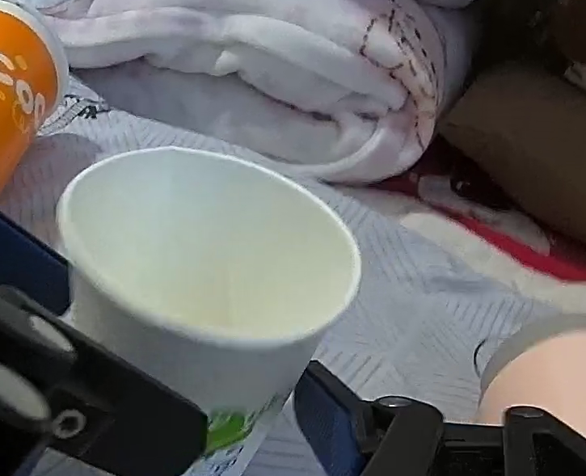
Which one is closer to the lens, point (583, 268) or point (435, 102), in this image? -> point (435, 102)
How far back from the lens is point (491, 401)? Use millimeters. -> 189
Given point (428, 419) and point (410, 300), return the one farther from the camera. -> point (410, 300)
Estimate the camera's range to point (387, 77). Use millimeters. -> 349
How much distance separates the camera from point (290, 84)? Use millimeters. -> 353
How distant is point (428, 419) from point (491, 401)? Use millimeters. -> 108
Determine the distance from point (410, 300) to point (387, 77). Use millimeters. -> 142
